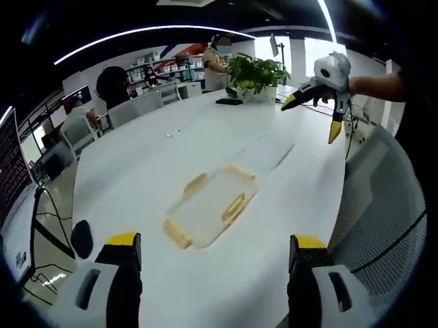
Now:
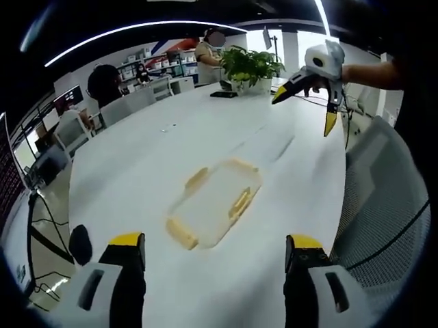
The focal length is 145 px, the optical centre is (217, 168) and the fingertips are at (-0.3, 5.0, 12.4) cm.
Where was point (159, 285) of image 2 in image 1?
[153, 281]
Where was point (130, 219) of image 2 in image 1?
[130, 218]
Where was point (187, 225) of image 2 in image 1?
[183, 226]
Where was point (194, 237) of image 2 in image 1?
[188, 237]
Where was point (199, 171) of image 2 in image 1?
[198, 177]
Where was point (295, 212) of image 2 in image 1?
[290, 219]
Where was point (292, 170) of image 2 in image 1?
[291, 178]
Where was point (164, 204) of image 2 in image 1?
[164, 205]
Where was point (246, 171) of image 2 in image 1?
[243, 178]
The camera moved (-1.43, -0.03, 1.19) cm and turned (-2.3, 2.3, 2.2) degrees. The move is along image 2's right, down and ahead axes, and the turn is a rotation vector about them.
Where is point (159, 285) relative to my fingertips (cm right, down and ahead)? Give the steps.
Match in image 1: (153, 281)
Lens distortion: too large to triangulate
Estimated depth ≈ 14.5 cm
Right of the camera ≈ -8.4 cm
Down from the camera ≈ 16.8 cm
From the fingertips = (right, down, depth) - fingertips = (-8.4, 16.8, 14.5) - (-0.3, 5.0, 12.4) = (-8.1, 11.8, 2.1) cm
If I closed now, would that point be between the fingertips? no
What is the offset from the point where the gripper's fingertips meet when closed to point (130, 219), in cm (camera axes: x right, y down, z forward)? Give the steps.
Match in image 1: (130, 218)
Lens distortion: too large to triangulate
Estimated depth ≈ 23.4 cm
Right of the camera ≈ -17.0 cm
Down from the camera ≈ 9.9 cm
From the fingertips = (right, down, depth) - fingertips = (-17.0, 9.9, 23.4) - (-0.3, 5.0, 12.4) = (-16.7, 4.9, 11.0) cm
If I closed now, would that point be between the fingertips? no
